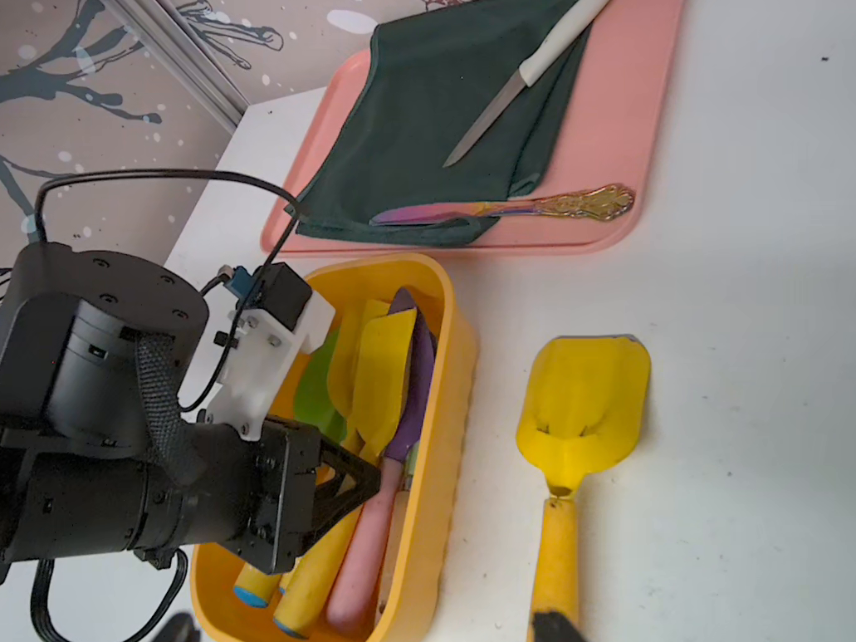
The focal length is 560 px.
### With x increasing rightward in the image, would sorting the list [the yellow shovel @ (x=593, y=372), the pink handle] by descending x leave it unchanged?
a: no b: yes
b

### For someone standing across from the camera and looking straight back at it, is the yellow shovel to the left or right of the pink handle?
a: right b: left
b

